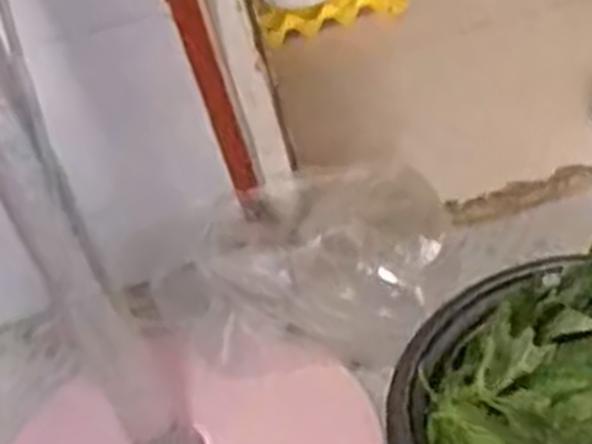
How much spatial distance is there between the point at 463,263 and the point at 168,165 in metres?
0.301

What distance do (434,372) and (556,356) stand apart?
0.103 m

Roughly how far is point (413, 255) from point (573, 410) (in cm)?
27.8

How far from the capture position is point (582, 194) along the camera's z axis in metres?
1.076

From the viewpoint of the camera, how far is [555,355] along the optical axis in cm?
74.3

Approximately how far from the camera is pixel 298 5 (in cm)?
134.9

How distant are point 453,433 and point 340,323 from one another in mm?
253

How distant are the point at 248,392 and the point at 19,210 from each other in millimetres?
304

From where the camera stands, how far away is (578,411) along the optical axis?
0.706 m

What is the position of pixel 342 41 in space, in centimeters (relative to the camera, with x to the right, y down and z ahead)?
(6.1, -23.6, 139.2)

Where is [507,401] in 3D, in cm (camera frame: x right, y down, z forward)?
(14.7, 12.5, 73.4)

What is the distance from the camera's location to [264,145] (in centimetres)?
104.4

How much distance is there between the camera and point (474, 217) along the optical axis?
43.22 inches

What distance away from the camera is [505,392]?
0.741m

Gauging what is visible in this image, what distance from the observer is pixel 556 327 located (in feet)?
2.491

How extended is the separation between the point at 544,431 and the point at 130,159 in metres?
0.474

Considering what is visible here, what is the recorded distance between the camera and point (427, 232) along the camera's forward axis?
982mm

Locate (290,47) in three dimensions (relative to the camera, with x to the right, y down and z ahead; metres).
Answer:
(-0.005, -0.222, 1.367)
